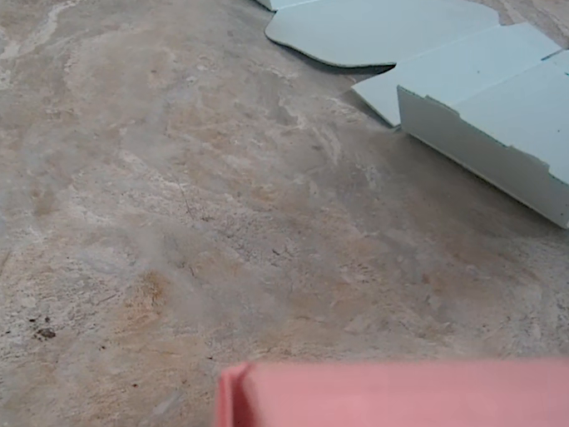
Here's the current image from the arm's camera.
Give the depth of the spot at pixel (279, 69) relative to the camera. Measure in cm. It's 37.1 centimetres away.
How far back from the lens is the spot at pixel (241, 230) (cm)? 24.4 centimetres or so.
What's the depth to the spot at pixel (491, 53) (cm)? Approximately 45.5 centimetres.
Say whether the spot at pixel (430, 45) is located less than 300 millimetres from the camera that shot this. No
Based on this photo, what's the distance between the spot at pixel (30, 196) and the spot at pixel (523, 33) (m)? It comes to 0.412 metres.
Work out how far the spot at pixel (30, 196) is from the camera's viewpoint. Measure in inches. Estimated at 8.9 inches.
